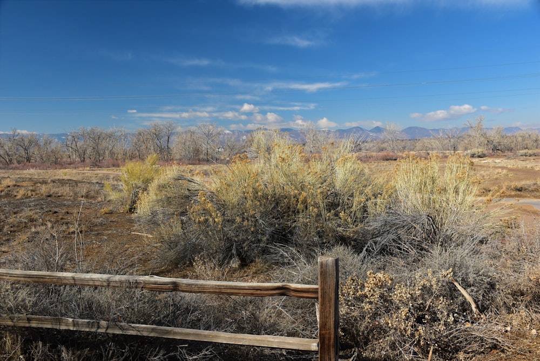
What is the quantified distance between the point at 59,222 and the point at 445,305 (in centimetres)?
924

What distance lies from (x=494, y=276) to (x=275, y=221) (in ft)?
10.4

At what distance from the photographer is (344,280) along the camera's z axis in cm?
383

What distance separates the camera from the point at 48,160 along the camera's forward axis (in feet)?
170

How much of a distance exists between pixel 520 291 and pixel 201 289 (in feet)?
11.7

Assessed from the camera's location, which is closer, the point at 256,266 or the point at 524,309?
the point at 524,309

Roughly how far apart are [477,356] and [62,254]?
4889mm

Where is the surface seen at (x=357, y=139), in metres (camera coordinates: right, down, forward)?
(2.08, -0.98, 7.61)

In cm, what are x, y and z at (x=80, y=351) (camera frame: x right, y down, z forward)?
(-167, 150, 283)

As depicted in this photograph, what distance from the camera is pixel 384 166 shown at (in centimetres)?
3159

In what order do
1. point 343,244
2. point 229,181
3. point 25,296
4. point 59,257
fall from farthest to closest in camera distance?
point 229,181
point 343,244
point 59,257
point 25,296

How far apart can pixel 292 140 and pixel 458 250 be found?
412cm

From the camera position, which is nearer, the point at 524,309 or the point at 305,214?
the point at 524,309

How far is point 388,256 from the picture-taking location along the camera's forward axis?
4691 millimetres

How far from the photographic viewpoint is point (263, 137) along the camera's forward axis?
7273 millimetres

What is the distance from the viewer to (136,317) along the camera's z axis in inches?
123

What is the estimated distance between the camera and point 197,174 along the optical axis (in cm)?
672

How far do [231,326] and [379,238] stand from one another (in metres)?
2.88

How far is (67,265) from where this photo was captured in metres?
4.34

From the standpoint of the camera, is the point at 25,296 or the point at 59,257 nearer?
the point at 25,296

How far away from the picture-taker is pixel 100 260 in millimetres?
5562

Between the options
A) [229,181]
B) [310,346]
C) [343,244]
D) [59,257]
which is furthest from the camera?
[229,181]

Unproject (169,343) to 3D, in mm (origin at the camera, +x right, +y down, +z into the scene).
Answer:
(-924, 1502, 2961)
